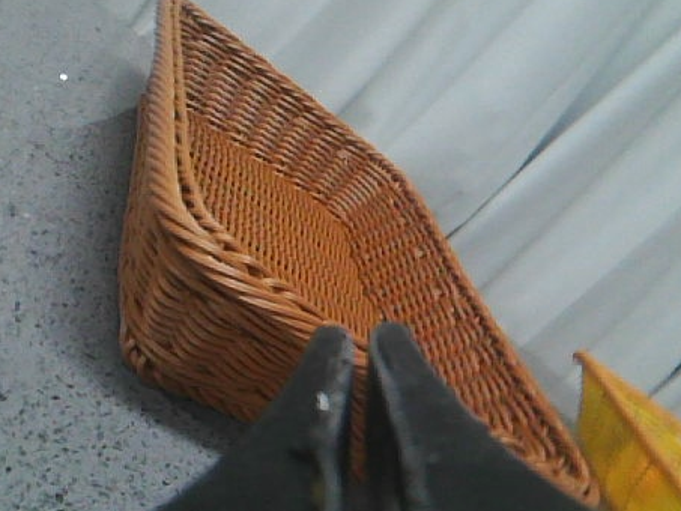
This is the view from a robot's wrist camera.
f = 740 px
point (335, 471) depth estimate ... 3 inches.
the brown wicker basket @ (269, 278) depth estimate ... 9 inches.
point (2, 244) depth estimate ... 10 inches.
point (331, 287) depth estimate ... 17 inches.
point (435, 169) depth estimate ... 26 inches.
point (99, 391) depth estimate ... 10 inches.
